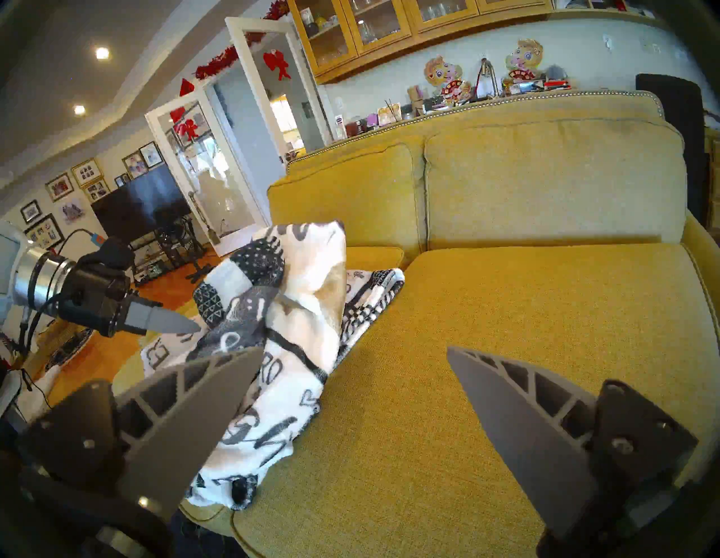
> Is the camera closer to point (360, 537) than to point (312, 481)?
yes
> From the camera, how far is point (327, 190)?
~88.4 cm
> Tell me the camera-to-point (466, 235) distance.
~68.0 cm
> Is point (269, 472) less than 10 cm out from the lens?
no
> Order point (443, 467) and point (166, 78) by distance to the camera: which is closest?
point (443, 467)
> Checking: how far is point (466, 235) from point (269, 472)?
~63.9 cm
